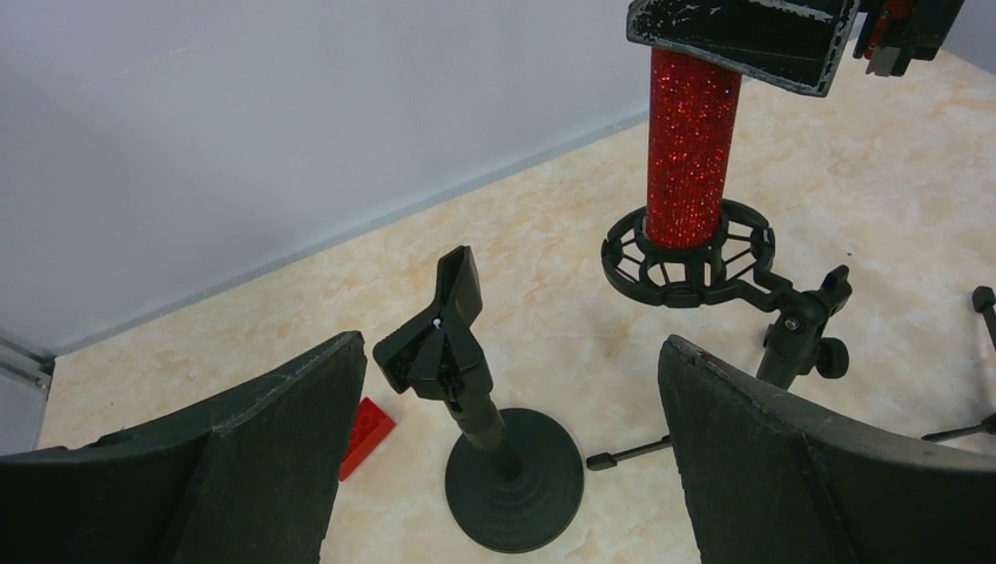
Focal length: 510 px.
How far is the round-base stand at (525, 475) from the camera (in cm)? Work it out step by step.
Actual size ≈ 10.6 cm
Endpoints: (457, 521), (574, 443)
Size in the image = √((574 − 457)² + (521 − 443)²) = 141 px
Depth = focal length × actual size ÷ size in the image = 510 × 10.6 ÷ 141 = 38.3 cm
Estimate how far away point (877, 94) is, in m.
0.588
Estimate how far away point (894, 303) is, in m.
0.436
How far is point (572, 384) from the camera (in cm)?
44.4
